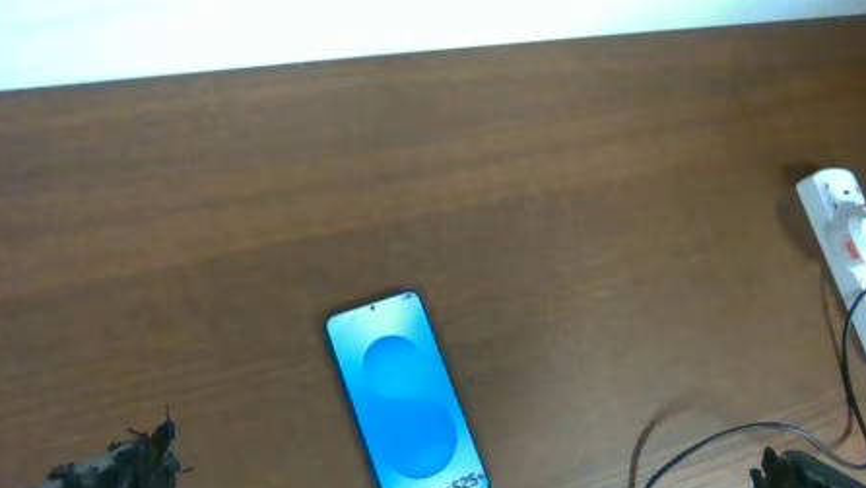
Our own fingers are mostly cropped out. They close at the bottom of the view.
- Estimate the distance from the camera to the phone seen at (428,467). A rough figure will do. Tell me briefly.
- That's 44 centimeters.
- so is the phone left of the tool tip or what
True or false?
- true
